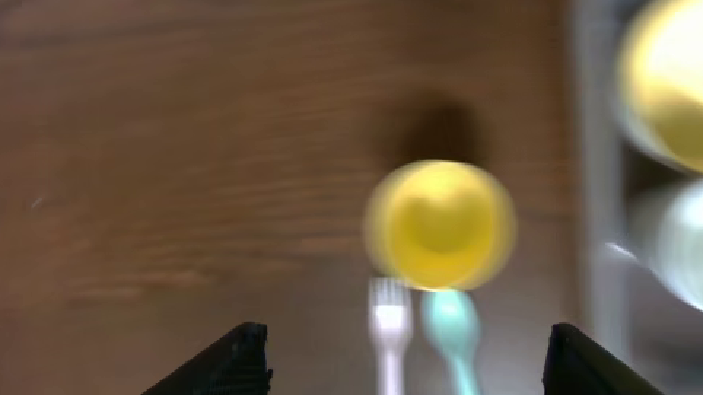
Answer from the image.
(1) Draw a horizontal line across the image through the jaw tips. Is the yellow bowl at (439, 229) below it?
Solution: no
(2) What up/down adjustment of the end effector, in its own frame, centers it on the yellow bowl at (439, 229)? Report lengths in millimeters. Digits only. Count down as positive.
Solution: 81
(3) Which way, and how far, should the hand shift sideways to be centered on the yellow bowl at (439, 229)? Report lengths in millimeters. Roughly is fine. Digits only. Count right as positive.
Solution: 25
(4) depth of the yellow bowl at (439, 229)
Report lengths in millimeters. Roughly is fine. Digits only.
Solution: 289
